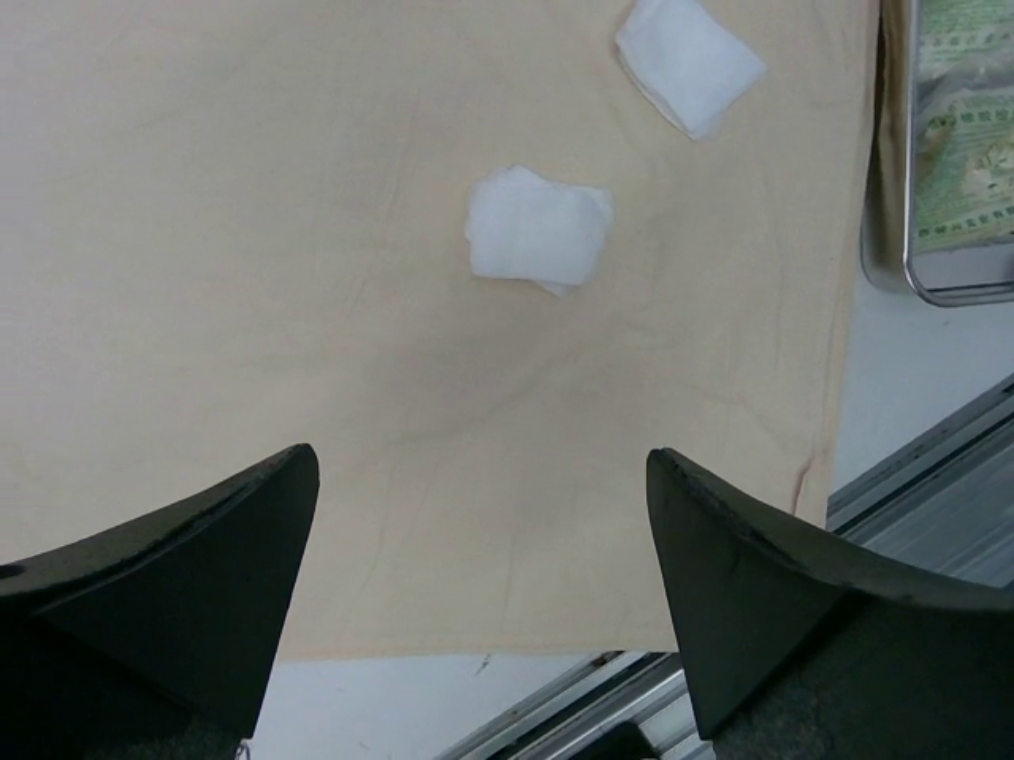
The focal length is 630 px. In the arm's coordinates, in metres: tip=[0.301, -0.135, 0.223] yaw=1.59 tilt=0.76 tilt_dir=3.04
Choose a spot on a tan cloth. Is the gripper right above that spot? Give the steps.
Tan cloth: pixel (238, 178)
Spot straight below the gripper: (456, 367)
Offset right in the image ~ -0.114 m
Offset up in the image ~ 0.100 m
Image right, in the arm's axes = (cos(yaw), sin(yaw)) = (cos(1.59), sin(1.59)) = (-0.019, 1.000)
Image up, in the arm's axes = (-sin(yaw), cos(yaw)) = (-1.000, -0.019)
Move = offset right * image right + offset up * image up = -0.114 * (-0.019, 1.000) + 0.100 * (-1.000, -0.019) = (-0.098, -0.116) m
Goal = tip + move = (0.301, -0.135) + (-0.098, -0.116) = (0.203, -0.251) m
Distance to move = sqrt((-0.098)**2 + (-0.116)**2) = 0.152 m
Lined up (within 0.02 m)? 0.152 >= 0.02, so no
